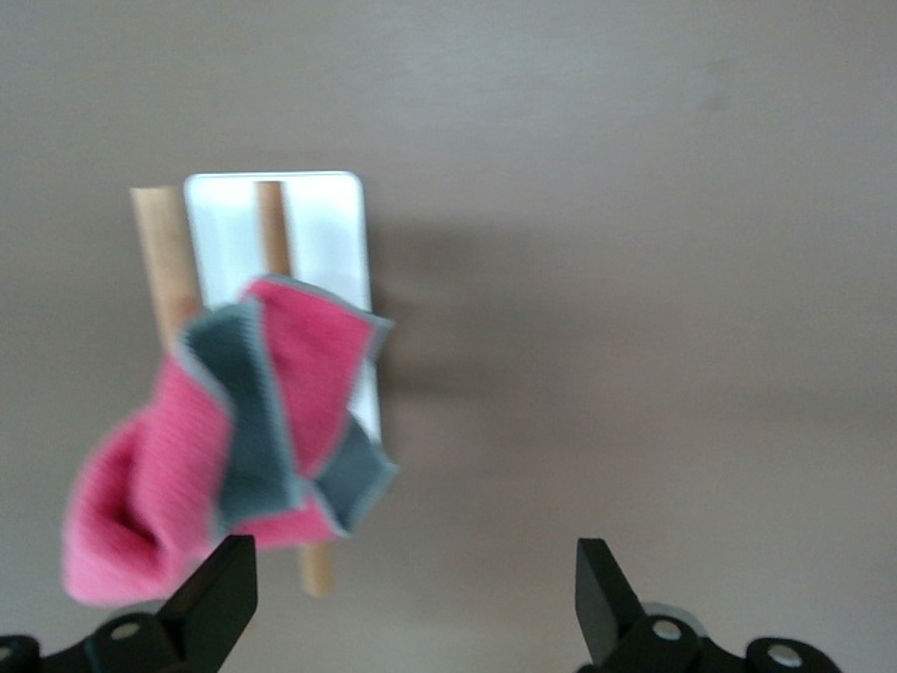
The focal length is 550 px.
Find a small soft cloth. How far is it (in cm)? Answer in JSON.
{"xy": [244, 442], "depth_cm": 23.4}
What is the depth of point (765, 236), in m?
0.37
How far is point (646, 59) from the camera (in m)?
0.33
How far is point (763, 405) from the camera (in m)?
0.42
